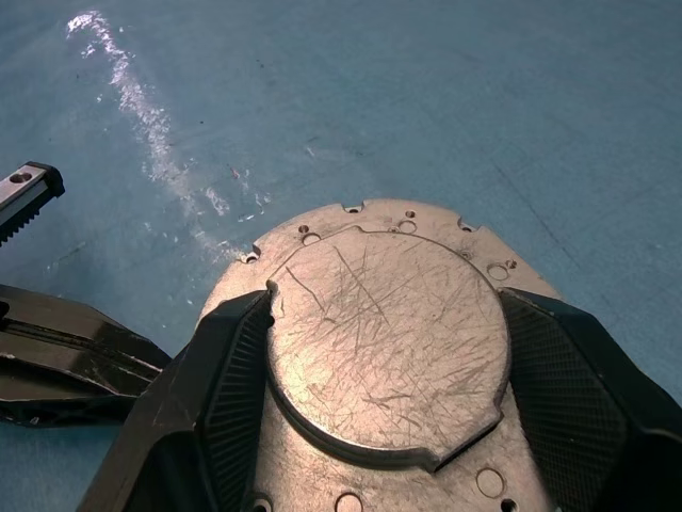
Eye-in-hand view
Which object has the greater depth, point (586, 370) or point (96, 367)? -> point (96, 367)
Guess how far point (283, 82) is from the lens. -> 9.3 inches
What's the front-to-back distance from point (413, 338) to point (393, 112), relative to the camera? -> 4.9 inches
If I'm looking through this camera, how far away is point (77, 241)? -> 7.1 inches
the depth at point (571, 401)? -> 2.8 inches
